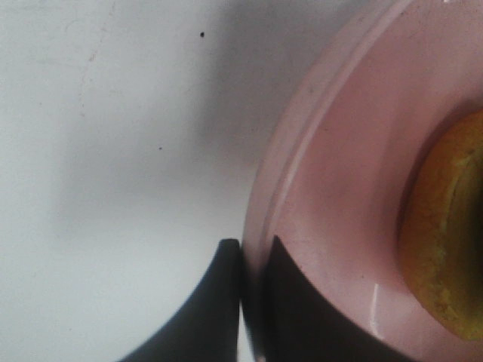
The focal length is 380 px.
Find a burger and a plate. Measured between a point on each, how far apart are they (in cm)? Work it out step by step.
Burger: at (445, 227), depth ≈ 13.0 cm
Plate: at (332, 167), depth ≈ 12.9 cm
Gap in the image plane ≈ 4.4 cm
Depth gap = 13.0 − 12.9 = 0.1 cm
Distance = √(gap in the image plane² + depth gap²) = √(4.4² + 0.1²) = 4.4 cm
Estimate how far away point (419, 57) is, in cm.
12.7
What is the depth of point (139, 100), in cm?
14.0
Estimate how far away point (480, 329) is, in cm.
13.8
